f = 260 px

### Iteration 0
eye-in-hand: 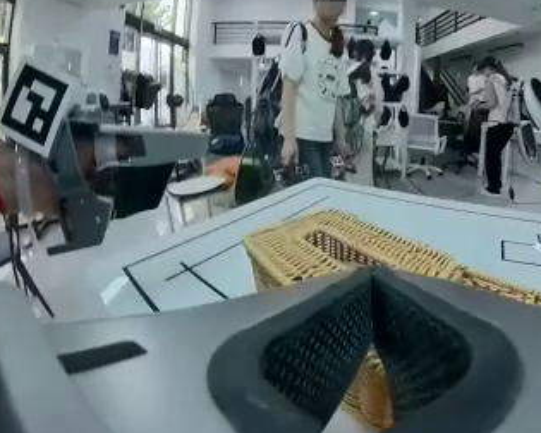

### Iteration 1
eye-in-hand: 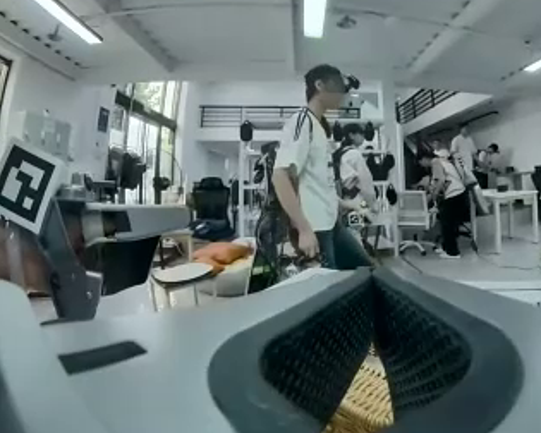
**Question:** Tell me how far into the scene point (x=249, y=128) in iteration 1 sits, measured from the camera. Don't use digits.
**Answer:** Three thousand three hundred three millimetres.

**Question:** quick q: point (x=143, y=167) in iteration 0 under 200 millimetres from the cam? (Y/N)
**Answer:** N.

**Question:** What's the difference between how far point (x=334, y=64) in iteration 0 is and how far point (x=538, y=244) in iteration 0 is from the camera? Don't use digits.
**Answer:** Eight hundred thirteen millimetres.

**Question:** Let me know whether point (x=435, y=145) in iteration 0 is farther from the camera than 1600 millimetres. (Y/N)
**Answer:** Y.

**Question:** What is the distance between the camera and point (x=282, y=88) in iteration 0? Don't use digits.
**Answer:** One thousand one hundred forty-seven millimetres.

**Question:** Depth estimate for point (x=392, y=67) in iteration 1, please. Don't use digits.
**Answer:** Three thousand three hundred sixty-six millimetres.

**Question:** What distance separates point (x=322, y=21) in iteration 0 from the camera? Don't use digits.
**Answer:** One thousand twenty-seven millimetres.

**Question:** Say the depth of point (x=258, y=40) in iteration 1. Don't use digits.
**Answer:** Two thousand nine hundred eighty-four millimetres.

